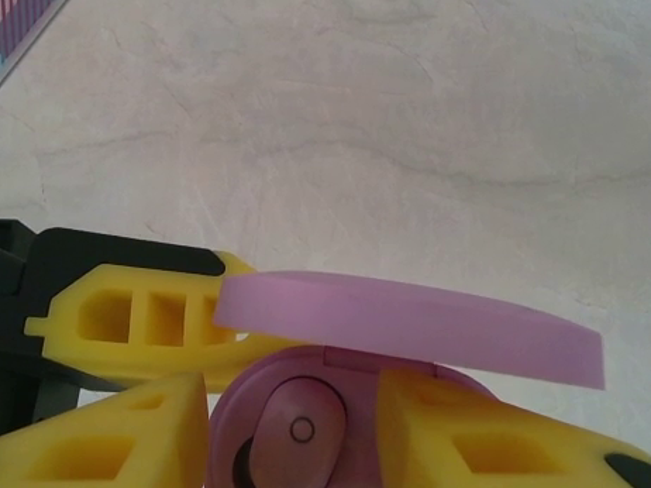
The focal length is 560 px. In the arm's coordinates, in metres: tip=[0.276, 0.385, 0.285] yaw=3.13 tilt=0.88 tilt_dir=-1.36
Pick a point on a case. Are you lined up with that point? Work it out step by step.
Case: at (238, 416)
Spot straight below the gripper: (294, 400)
Gap right in the image ≈ -0.011 m
Gap up in the image ≈ -0.002 m
Image right, in the arm's axes = (cos(yaw), sin(yaw)) = (cos(3.13), sin(3.13)) = (-1.000, 0.012)
Image up, in the arm's axes = (-sin(yaw), cos(yaw)) = (-0.012, -1.000)
Move = gap right × image right + gap up × image up = -0.011 × (-1.000, 0.012) + (-0.002) × (-0.012, -1.000) = (0.011, 0.002) m
Goal = tip + move = (0.276, 0.385) + (0.011, 0.002) = (0.287, 0.387) m
Length of the move = √(0.011² + 0.002²) = 0.011 m
Lined up (within 0.02 m)? 0.011 < 0.02, so yes
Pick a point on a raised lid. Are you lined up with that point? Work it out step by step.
Raised lid: at (414, 332)
Spot straight below the gripper: (294, 400)
Gap right in the image ≈ 0.023 m
Gap up in the image ≈ 0.007 m
Image right, in the arm's axes = (cos(yaw), sin(yaw)) = (cos(3.13), sin(3.13)) = (-1.000, 0.012)
Image up, in the arm's axes = (-sin(yaw), cos(yaw)) = (-0.012, -1.000)
Move = gap right × image right + gap up × image up = 0.023 × (-1.000, 0.012) + 0.007 × (-0.012, -1.000) = (-0.023, -0.007) m
Goal = tip + move = (0.276, 0.385) + (-0.023, -0.007) = (0.253, 0.378) m
Length of the move = √((-0.023)² + (-0.007)²) = 0.024 m
Lined up (within 0.02 m)? 0.024 ≥ 0.02, so no
